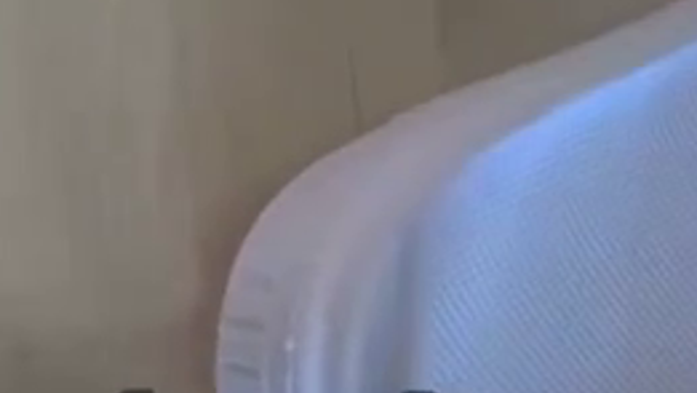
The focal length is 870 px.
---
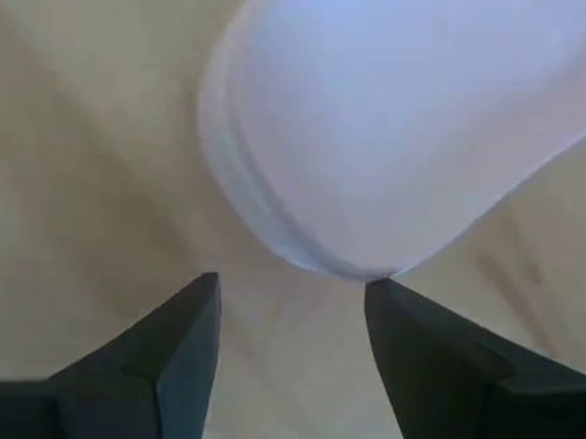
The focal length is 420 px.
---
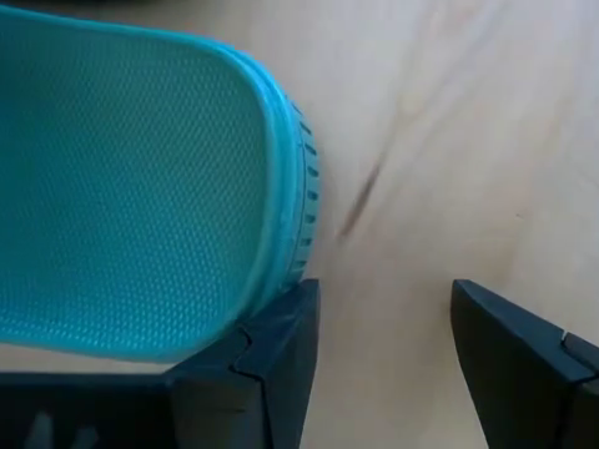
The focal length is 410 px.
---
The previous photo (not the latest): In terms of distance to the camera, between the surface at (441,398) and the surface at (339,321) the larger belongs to the surface at (339,321).
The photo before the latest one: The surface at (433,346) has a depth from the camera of 7.3cm.
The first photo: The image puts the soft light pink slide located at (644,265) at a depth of 15.8cm.
